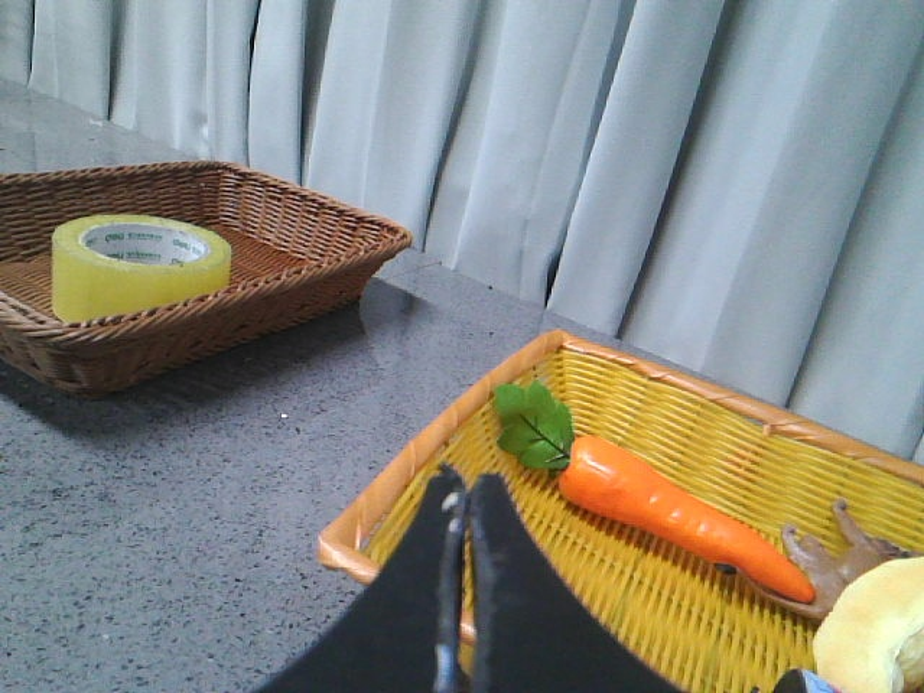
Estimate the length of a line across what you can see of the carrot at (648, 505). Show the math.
Actual span ≈ 17.3 cm
Opposite edges: (495, 401), (774, 591)
Span in pixels = √((774 - 495)² + (591 - 401)²) = 338 px
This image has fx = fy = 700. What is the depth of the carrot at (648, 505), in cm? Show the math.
Distance from the camera = focal length × actual span / span in pixels = 700 × 17.3 / 338 = 35.8 cm
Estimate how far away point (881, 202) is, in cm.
56.7
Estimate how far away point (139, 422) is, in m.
0.40
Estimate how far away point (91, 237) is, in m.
0.47
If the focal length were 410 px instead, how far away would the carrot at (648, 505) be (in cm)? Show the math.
Distance from the camera = focal length × actual span / span in pixels = 410 × 17.3 / 338 = 21.0 cm
